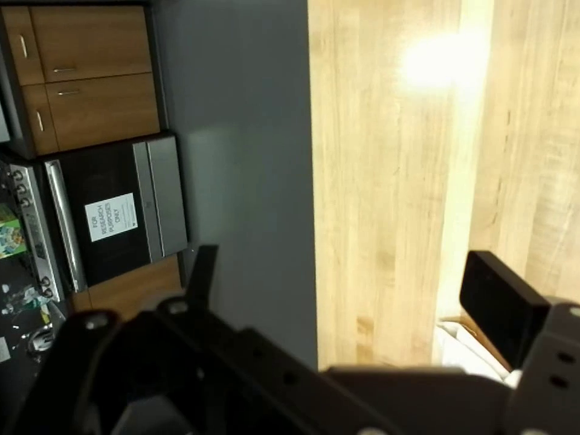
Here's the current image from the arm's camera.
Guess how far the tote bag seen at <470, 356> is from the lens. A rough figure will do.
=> ~0.45 m
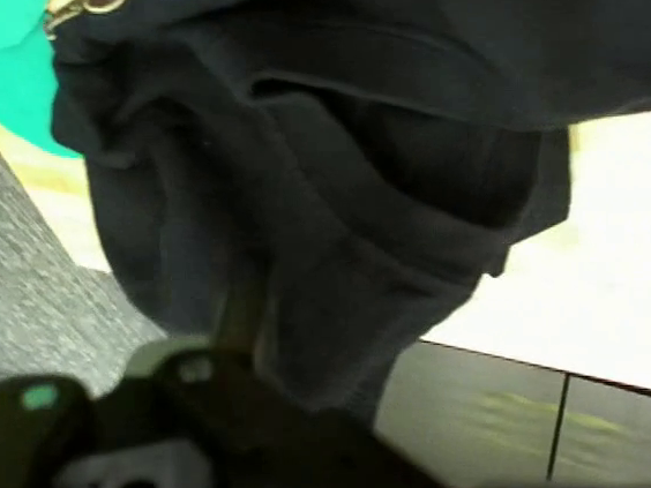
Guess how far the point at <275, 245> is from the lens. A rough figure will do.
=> ~0.29 m
